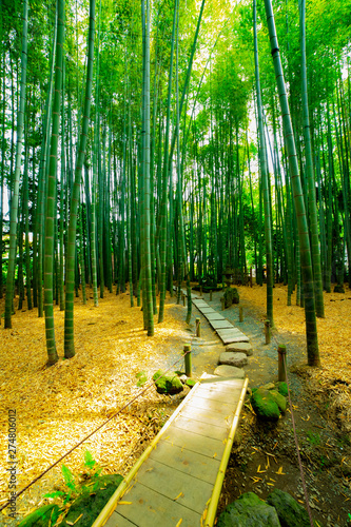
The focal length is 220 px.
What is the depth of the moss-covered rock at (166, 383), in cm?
226.0
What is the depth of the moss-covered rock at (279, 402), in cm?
204.7
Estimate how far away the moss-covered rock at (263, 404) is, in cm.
194.0
